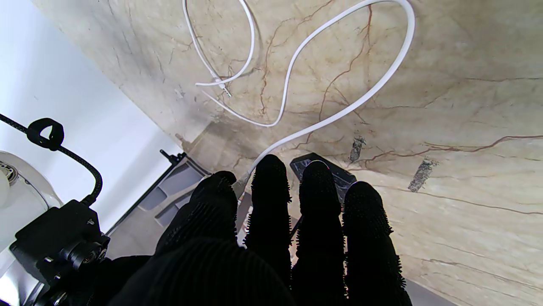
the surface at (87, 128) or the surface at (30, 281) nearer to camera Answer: The surface at (30, 281) is closer to the camera.
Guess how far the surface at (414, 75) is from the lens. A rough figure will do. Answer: 126 mm.
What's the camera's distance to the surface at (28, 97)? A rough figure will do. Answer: Looks like 1137 mm.
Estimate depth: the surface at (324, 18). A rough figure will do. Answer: Looks like 132 mm.
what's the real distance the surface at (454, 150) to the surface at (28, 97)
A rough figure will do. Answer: ~1663 mm
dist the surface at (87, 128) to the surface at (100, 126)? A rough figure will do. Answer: About 67 mm, straight-line.
